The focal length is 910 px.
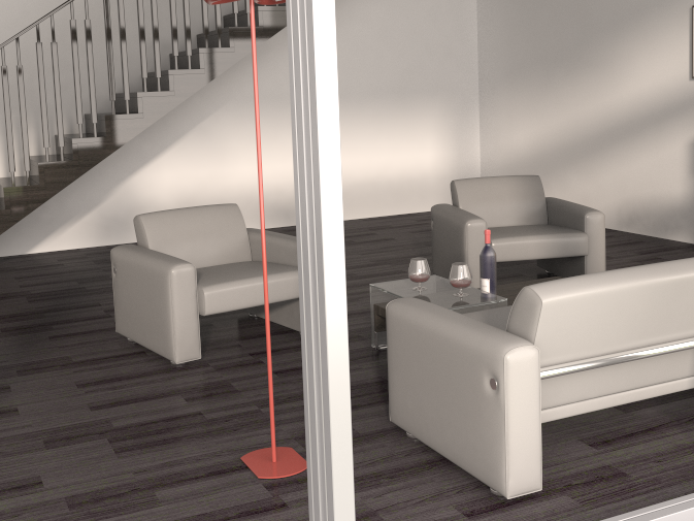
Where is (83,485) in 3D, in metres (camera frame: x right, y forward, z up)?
(-0.95, 3.36, -0.81)

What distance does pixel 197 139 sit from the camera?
879 cm

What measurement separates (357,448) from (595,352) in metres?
0.99

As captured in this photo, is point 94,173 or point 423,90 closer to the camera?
point 94,173

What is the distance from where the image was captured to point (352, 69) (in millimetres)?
9371

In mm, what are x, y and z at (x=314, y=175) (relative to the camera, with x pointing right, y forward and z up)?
(-76, 2094, 195)

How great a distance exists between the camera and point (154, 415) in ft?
13.3

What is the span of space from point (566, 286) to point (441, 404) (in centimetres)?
64

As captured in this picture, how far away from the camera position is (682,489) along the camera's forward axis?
3.14 meters

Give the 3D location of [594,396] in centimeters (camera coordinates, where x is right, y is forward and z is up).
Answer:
(88, 331, -48)

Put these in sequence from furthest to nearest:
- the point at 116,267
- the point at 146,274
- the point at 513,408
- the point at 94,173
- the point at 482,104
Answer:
the point at 482,104 → the point at 94,173 → the point at 116,267 → the point at 146,274 → the point at 513,408

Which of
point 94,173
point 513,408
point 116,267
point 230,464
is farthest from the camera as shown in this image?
point 94,173

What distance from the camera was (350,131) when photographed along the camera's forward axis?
31.1ft

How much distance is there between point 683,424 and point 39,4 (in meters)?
6.60

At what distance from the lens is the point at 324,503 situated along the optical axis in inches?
89.2

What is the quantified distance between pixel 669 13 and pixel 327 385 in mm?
6338

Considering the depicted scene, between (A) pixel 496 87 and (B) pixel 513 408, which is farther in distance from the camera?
(A) pixel 496 87

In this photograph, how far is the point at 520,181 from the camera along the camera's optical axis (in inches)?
254

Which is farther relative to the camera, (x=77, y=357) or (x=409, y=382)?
(x=77, y=357)

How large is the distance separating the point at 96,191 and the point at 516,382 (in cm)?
627

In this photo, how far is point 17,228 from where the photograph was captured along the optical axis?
822 cm

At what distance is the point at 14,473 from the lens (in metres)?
3.49

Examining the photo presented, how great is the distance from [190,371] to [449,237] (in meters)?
2.15
